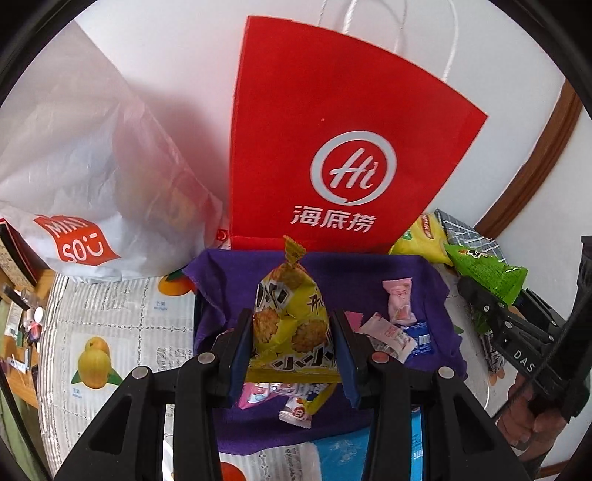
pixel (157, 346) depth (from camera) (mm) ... 203
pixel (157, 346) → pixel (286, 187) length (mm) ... 215
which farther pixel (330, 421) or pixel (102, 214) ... pixel (330, 421)
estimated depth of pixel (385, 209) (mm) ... 236
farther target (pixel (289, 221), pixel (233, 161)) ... pixel (289, 221)
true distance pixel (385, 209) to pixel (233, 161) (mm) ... 168
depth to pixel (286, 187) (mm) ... 204
